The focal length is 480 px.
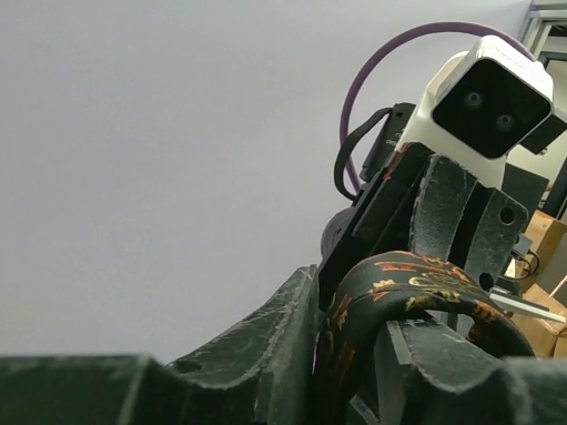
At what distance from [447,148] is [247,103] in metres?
0.46

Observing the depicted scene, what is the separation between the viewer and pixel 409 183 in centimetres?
20.3

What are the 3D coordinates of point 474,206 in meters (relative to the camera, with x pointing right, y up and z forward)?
(0.082, 0.002, 0.197)

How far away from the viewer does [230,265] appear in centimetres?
73.9

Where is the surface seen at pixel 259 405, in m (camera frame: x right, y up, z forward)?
(-0.003, -0.025, 0.062)

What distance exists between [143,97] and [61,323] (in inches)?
13.55

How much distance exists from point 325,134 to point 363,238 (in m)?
0.50

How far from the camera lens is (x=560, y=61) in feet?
14.30

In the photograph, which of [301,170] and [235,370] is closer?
[235,370]

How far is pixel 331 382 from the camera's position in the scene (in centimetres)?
11.6

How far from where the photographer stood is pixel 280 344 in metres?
0.09

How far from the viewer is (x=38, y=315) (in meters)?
0.71

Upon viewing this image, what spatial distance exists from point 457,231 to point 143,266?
588 millimetres

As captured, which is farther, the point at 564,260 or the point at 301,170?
the point at 564,260

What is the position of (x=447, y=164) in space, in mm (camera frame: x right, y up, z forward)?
(70, 20, 197)

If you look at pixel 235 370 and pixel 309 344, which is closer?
pixel 235 370

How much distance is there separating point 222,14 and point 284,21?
0.08 metres

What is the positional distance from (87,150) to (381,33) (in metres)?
0.42

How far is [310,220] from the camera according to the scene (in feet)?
2.42

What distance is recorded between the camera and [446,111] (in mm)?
221

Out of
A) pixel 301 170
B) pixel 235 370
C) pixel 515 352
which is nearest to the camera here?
pixel 235 370

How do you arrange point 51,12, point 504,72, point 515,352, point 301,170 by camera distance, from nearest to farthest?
point 515,352
point 504,72
point 51,12
point 301,170

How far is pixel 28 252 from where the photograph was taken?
67.1 centimetres
